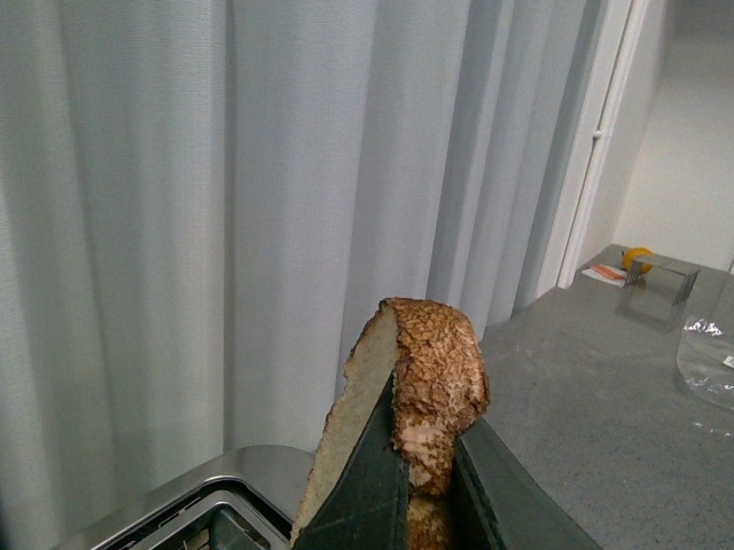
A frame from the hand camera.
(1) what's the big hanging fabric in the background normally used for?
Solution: blocking light or giving privacy
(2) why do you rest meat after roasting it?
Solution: so the juices redistribute
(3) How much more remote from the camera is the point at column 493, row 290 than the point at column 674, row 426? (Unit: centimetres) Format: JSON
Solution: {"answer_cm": 18.7}
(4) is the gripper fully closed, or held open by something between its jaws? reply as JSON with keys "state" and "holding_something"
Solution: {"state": "partly open", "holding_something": true}
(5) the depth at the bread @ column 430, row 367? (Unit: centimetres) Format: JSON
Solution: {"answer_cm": 8.3}
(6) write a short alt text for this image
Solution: A robot gripper holds up a piece of crusty bread in front of a pale grey curtain.
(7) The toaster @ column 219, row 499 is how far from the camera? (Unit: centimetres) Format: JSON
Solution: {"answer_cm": 23.3}
